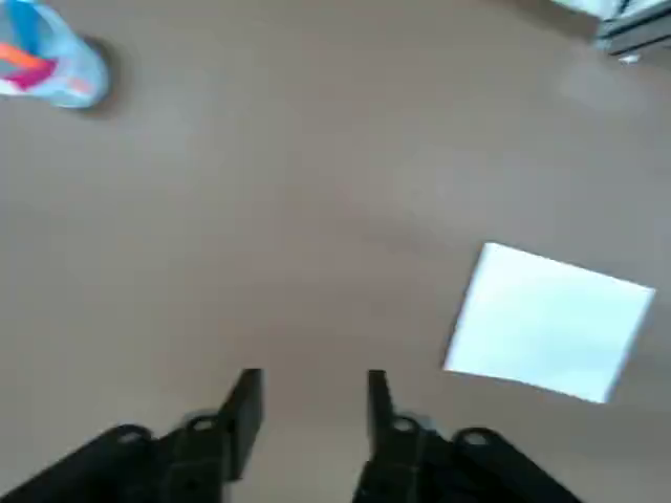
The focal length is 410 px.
Estimate the paper's real width, not how big it looks in the image.
Answer: 21 cm
Please tell me the depth of the paper as seen from the camera.
Answer: 66 cm
